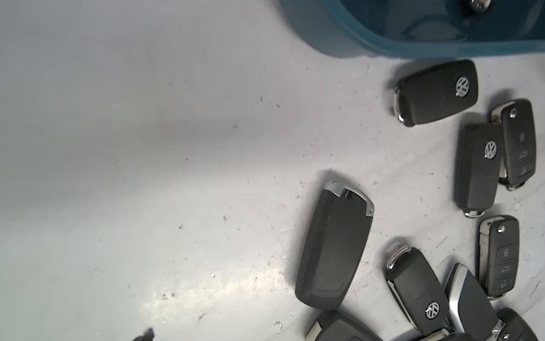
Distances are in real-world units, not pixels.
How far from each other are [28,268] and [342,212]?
0.166 metres

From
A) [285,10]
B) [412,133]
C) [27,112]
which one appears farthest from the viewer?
[412,133]

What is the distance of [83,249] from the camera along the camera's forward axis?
159 mm

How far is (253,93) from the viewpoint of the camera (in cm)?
17.5

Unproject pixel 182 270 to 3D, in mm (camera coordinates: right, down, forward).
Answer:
(-51, 54, 176)

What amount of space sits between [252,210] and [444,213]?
0.161 metres

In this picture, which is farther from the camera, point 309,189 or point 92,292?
point 309,189

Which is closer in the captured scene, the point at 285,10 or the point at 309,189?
the point at 285,10

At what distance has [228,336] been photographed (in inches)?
7.52

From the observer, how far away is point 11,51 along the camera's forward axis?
5.49 inches

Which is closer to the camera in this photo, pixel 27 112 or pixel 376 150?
pixel 27 112

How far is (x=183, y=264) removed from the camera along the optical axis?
0.577ft

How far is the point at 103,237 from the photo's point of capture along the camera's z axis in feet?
0.528

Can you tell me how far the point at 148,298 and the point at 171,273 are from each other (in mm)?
18

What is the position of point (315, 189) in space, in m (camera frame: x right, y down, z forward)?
(0.029, 0.012, 0.197)

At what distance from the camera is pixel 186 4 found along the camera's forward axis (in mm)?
158

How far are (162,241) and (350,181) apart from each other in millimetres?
122

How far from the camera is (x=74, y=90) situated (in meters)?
0.148

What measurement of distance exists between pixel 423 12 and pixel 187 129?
0.172m

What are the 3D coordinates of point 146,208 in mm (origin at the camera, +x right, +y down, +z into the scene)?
(-66, 19, 166)

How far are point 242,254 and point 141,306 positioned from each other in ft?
0.200

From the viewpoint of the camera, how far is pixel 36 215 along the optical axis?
0.151 meters

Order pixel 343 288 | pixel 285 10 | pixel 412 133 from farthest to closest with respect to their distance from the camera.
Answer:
1. pixel 412 133
2. pixel 343 288
3. pixel 285 10
